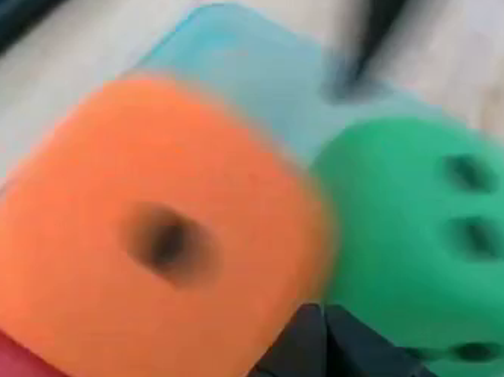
1. With the camera looking straight north, which compass direction, east or west, leads from the green die at (x=453, y=247) toward the orange die at (x=152, y=247)?
west
2. If I want to set a napkin beside the orange die at (x=152, y=247) on the side facing the green die at (x=453, y=247), which side of the orange die at (x=152, y=247) is that in the image, left or right?
right
